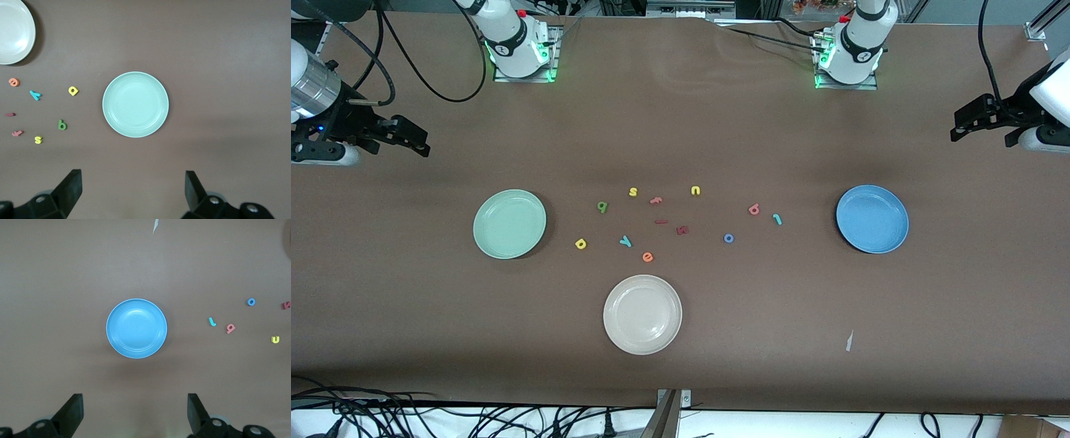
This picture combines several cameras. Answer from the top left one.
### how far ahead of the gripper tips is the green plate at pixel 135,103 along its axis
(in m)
about 0.391 m

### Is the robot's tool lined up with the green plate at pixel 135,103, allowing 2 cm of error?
no

